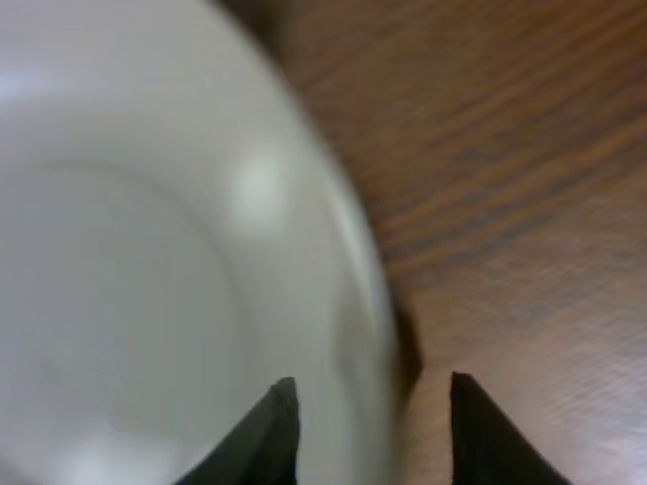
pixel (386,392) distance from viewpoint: 11.3 cm
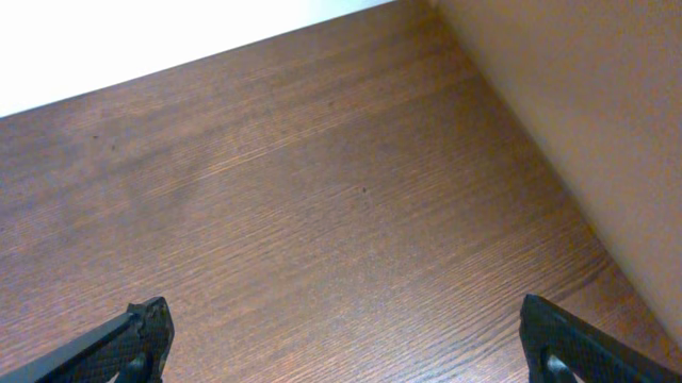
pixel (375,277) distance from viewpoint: 33.1 cm
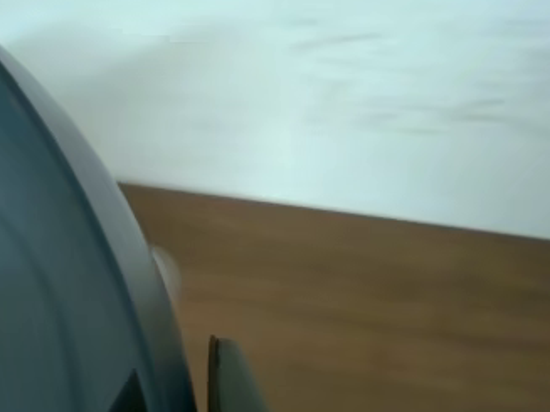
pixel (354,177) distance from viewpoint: 48.8 cm
